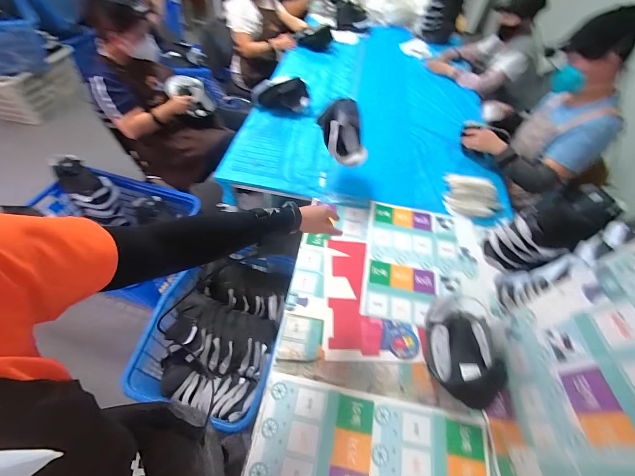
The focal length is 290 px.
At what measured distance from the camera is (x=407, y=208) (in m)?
1.129

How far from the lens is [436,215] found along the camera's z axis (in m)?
1.125

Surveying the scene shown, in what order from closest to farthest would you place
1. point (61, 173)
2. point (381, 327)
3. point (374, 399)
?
point (374, 399), point (381, 327), point (61, 173)

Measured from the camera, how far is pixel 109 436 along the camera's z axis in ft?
1.001

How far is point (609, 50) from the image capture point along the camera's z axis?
1.042 metres

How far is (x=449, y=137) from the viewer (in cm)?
145.0

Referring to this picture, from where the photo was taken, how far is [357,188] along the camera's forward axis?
3.844ft

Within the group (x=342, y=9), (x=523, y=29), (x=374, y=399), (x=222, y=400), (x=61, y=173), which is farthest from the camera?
(x=342, y=9)

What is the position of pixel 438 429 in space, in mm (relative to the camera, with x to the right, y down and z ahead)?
(291, 458, 699)

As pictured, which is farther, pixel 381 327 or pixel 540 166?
pixel 540 166

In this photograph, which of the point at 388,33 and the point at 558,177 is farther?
the point at 388,33

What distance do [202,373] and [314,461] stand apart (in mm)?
782

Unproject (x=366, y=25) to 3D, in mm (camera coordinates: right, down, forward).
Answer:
(368, -1611, 2205)

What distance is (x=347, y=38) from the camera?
7.333 feet

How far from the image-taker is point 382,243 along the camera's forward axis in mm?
1031

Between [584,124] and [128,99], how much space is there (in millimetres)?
1970

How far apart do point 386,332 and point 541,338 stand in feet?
1.187

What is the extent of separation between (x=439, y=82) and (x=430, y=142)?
70.9cm

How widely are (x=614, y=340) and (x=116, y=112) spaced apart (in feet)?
6.102

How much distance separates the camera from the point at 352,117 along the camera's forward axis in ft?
3.566

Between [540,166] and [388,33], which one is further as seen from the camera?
[388,33]

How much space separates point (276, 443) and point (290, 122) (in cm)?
129.5

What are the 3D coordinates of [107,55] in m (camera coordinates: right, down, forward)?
(-0.976, -0.847, 1.352)
